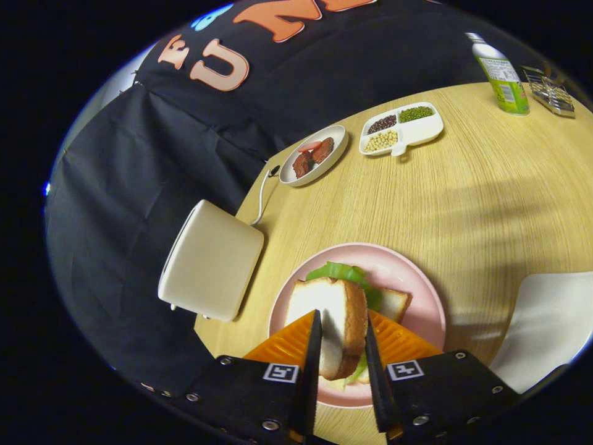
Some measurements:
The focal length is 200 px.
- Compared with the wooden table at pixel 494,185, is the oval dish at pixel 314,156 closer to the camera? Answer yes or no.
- no
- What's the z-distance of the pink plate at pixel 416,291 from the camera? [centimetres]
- about 13 centimetres
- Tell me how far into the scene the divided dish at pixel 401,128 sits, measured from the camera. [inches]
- about 11 inches
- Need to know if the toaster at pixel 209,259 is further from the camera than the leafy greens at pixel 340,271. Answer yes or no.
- yes
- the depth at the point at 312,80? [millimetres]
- about 520 millimetres
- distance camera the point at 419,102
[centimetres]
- about 29 centimetres
